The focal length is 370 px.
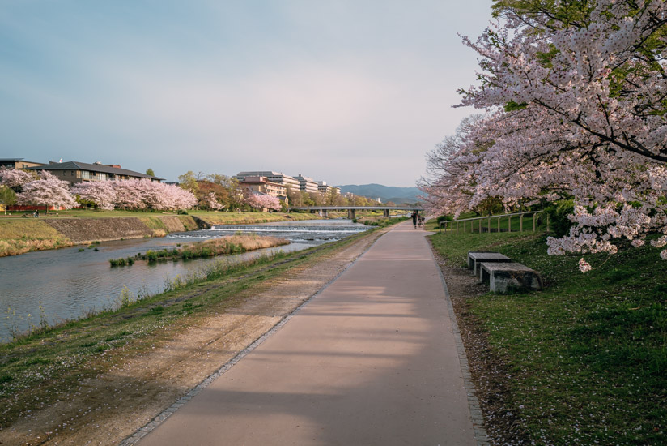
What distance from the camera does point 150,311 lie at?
30.0 ft

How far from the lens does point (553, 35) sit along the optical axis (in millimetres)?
3945

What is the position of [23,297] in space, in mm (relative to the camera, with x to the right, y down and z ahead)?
(-11814, 2819, 14078)

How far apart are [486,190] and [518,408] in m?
3.35

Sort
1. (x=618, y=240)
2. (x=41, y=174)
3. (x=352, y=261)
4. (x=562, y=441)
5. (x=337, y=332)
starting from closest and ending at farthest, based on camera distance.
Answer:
(x=562, y=441) < (x=337, y=332) < (x=618, y=240) < (x=352, y=261) < (x=41, y=174)

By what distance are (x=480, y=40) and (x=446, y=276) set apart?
21.9 ft

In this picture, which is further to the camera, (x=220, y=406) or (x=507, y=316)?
(x=507, y=316)

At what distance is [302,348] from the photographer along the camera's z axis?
5613 mm

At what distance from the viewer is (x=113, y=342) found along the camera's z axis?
607 cm

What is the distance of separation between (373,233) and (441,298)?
83.3 feet

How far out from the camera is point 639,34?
3.91 metres

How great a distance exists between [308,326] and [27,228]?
3830 cm

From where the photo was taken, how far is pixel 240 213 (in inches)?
3140

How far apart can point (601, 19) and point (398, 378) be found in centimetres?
480

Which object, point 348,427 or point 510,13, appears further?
point 510,13

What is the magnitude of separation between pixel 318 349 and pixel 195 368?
1.73m

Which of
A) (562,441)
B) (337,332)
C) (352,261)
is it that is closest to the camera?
(562,441)

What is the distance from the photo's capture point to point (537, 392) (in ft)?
13.2

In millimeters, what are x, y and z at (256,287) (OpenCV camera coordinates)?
(-2127, 1771, 10180)

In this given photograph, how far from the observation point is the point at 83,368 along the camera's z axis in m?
5.06

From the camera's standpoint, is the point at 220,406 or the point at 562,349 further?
the point at 562,349

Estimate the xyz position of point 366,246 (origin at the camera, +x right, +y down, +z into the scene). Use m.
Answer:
(1.85, 1.30, 20.84)

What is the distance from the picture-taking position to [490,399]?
4.08 m
